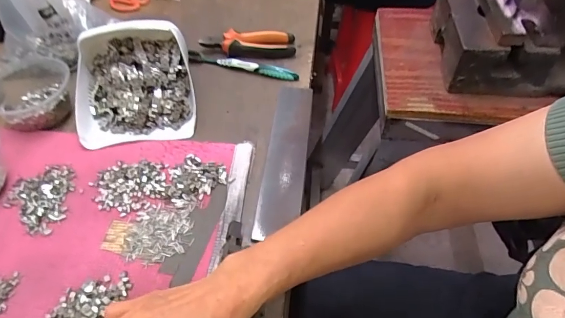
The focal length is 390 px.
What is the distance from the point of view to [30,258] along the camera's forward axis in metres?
0.388

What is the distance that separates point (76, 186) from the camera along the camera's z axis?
44.4cm

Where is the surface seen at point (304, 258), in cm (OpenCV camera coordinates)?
(1.7, 8.3, 32.6)

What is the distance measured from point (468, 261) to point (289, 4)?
566 mm

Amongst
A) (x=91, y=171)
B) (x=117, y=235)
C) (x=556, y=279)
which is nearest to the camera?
(x=556, y=279)

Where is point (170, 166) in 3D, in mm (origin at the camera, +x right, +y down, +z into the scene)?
(-135, 9, 461)

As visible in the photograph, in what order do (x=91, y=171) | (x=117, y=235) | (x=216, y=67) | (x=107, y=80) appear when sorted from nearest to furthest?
(x=117, y=235), (x=91, y=171), (x=107, y=80), (x=216, y=67)

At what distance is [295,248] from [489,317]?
0.309m

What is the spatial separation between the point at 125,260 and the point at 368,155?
44.8 centimetres

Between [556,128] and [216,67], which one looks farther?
[216,67]

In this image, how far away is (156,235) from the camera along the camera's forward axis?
40.4 cm

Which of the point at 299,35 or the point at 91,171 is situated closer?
the point at 91,171

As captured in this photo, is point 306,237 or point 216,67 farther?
point 216,67

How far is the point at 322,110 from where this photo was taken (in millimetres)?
1536

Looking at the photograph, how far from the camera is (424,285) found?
0.526 metres

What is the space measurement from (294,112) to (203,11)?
367 millimetres

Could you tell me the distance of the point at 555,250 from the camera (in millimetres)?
291

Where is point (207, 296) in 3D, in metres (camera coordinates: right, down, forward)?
(-0.059, 0.106, 0.300)

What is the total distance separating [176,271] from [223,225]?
6.6 centimetres

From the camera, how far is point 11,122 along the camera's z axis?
49.4 cm

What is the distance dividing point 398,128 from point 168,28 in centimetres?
37.6

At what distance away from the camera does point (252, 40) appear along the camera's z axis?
0.627 meters

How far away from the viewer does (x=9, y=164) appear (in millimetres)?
459
